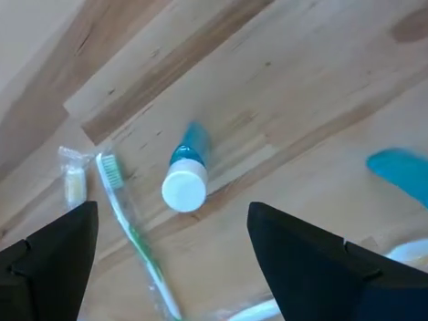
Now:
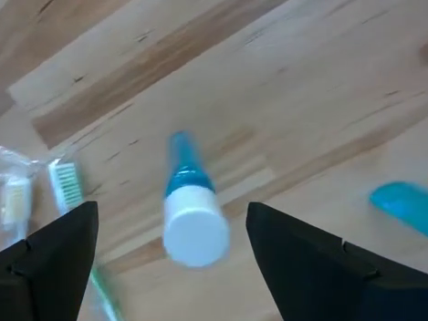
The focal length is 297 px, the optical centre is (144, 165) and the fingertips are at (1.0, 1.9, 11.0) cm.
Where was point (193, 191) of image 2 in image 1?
[184, 161]
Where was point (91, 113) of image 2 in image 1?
[123, 115]
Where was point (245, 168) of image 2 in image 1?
[250, 145]
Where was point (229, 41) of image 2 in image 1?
[223, 46]
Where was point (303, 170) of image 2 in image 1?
[301, 143]
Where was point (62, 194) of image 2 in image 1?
[107, 178]
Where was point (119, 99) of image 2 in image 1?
[143, 102]
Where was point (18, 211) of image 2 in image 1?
[77, 194]
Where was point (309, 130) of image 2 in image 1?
[301, 109]
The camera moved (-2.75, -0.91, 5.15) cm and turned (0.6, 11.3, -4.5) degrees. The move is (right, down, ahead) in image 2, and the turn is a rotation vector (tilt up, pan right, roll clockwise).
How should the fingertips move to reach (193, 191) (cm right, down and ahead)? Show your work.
Match in image 1: (184, 161)
Lens distortion: small
With the camera's turn undone = (184, 161) rotated by (-0.6, -11.3, 4.5) degrees = (125, 165)
Shift in x = 125 - 193 = -68 px
Pixels from centre = 125 - 144 = -19 px
Depth = (focal length × move right - pixels from centre × move ahead) / shift = (297 × (-2.75) - (-19) × 5.15) / (-68) = (-816.75 - (-97.85)) / (-68) = -718.9 / (-68) = 10.6 cm
Right of the camera = (x - centre x) × depth / focal length = (193 - 144) × 10.6 / 297 = 1.7 cm
Down from the camera = (y - centre y) × depth / focal length = (191 - 165) × 10.6 / 297 = 0.9 cm
Offset = (right, down, depth) - fingertips = (1.7, 0.9, 10.6) - (1.0, 1.9, 11.0) = (0.7, -1.0, -0.4) cm
Would the fingertips close on that exact spot? maybe
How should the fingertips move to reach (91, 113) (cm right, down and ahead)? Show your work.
Match in image 1: (123, 115)
Lens distortion: small
With the camera's turn undone = (123, 115) rotated by (-0.6, -11.3, 4.5) degrees = (67, 113)
Shift in x = 67 - 91 = -24 px
Pixels from centre = 67 - 144 = -77 px
Depth = (focal length × move right - pixels from centre × move ahead) / shift = (297 × (-2.75) - (-77) × 5.15) / (-24) = (-816.75 - (-396.55)) / (-24) = -420.2 / (-24) = 17.5 cm
Right of the camera = (x - centre x) × depth / focal length = (91 - 144) × 17.5 / 297 = -3.1 cm
Down from the camera = (y - centre y) × depth / focal length = (113 - 165) × 17.5 / 297 = -3.1 cm
Offset = (right, down, depth) - fingertips = (-3.1, -3.1, 17.5) - (1.0, 1.9, 11.0) = (-4.1, -5.0, 6.5) cm
Would the fingertips close on that exact spot? no
